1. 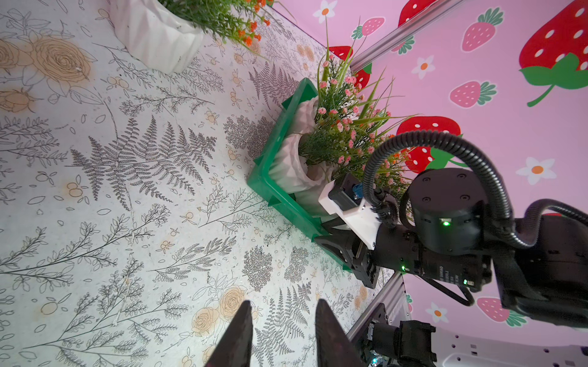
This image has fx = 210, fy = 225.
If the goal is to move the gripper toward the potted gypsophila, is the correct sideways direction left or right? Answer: left
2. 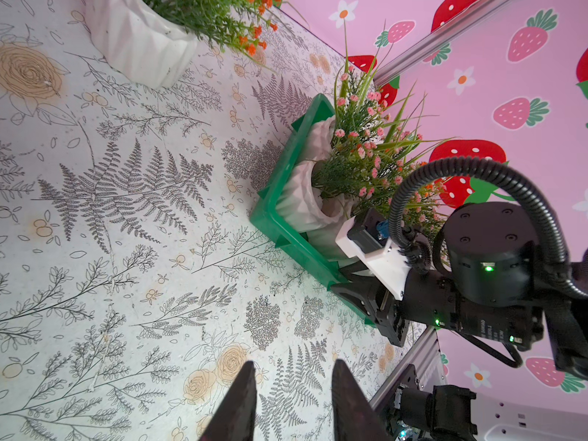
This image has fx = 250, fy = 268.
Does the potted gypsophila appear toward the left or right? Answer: left
